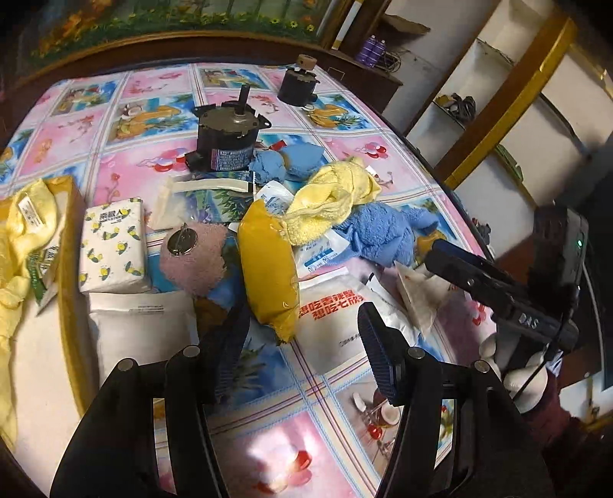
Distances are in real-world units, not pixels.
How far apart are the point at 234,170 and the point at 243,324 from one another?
155 mm

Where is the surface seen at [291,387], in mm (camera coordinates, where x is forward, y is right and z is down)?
(141, -8, 93)

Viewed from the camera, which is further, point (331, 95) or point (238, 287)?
point (331, 95)

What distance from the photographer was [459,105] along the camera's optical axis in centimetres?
86.5

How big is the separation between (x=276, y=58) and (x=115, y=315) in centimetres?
134.1

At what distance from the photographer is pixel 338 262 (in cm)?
20.2

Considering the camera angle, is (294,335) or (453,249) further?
(453,249)

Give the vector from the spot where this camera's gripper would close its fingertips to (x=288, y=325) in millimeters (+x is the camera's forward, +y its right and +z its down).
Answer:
(4, -9, 9)

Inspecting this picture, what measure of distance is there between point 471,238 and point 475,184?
3.369 ft

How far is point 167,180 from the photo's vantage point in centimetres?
17.6

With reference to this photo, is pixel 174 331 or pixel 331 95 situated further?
pixel 331 95

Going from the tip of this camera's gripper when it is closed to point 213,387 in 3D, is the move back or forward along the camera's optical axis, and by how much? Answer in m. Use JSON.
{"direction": "back", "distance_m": 0.070}

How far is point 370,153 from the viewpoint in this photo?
1.109 ft

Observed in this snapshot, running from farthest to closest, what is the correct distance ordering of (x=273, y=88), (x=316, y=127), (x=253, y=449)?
(x=273, y=88), (x=316, y=127), (x=253, y=449)

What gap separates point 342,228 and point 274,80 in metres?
0.397

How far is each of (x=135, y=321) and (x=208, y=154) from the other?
0.146 m

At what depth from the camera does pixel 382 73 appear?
1.134 meters

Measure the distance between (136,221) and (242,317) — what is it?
0.111 m

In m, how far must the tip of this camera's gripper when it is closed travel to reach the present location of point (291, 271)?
0.025

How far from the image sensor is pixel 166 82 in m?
0.286

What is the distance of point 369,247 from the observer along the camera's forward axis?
0.205 meters

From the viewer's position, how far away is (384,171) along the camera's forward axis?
0.324 m

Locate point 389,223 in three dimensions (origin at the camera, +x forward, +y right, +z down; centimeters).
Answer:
(19.2, 7.4, -2.3)

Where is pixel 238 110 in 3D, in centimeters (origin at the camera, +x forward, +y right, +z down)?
(17.8, -5.8, -12.5)

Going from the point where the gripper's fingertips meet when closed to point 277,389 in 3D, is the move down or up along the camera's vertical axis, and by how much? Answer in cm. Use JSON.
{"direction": "down", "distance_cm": 5.8}

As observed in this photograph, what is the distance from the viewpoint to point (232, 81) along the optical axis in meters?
0.345

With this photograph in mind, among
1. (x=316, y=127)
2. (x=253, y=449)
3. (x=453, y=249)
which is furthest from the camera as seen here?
(x=316, y=127)
